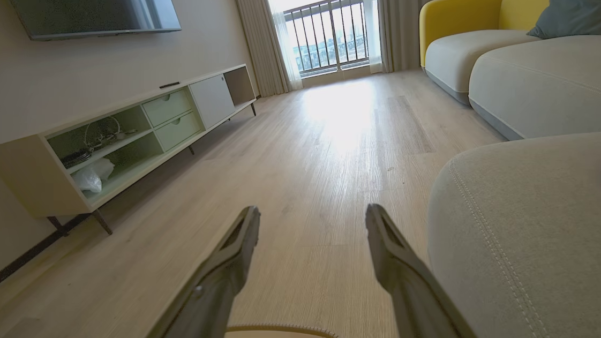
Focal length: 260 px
<question>How far is pixel x=51, y=155 to the TV near x=91, y=4 in cm? Say it as you would aloud.</question>
<answer>ninety-nine centimetres</answer>
<question>What's the distance from my viewpoint to the TV near x=91, y=4 in cm? Say it as you would aloud.</question>
<answer>one hundred forty-seven centimetres</answer>
<question>Which is the more distant of pixel x=238, y=26 and pixel x=51, y=155?</question>
<answer>pixel x=238, y=26</answer>
<question>Is pixel x=441, y=8 set back farther from the camera than pixel x=66, y=157? (yes/no)</question>
<answer>yes</answer>
<question>Estimate how far from the lens pixel x=377, y=160 is. Report lengths in cm. Say it as you would aloud.</question>
<answer>one hundred twenty-five centimetres</answer>
<question>Find which of pixel x=309, y=188 and pixel x=328, y=245 lies farther from the camera.</question>
<answer>pixel x=309, y=188</answer>
<question>Judging from the image, how far is pixel x=377, y=160 from pixel x=328, y=245 in cm? Say it as you would aloud.</question>
<answer>fifty-eight centimetres</answer>
<question>dist pixel x=441, y=8 to pixel x=238, y=26 in cm? Say it as you would aloud.</question>
<answer>two hundred twenty-five centimetres</answer>
